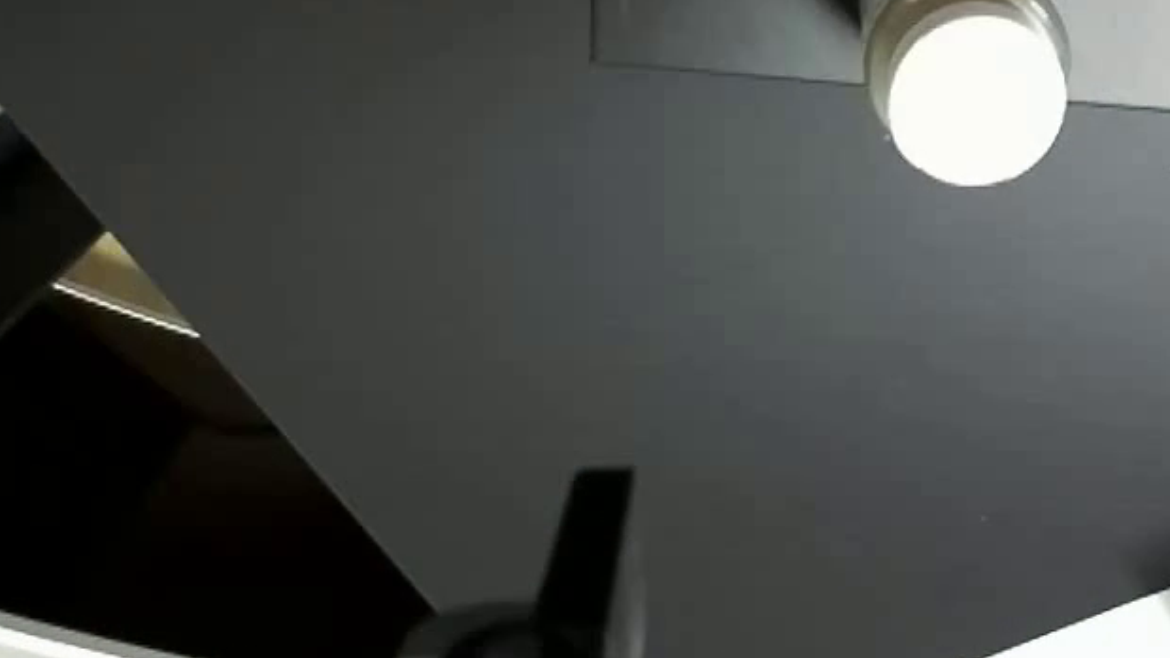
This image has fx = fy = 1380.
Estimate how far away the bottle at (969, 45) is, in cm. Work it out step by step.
True span: about 4.8 cm
Opposite edges: (864, 50), (1065, 41)
Apparent span = sqrt((1065 - 864)^2 + (50 - 41)^2) = 201 px
Distance = focal length * true span / apparent span = 1380 * 4.8 / 201 = 33.0 cm
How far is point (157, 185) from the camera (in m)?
0.569
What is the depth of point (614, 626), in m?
0.128
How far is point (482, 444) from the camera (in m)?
0.626
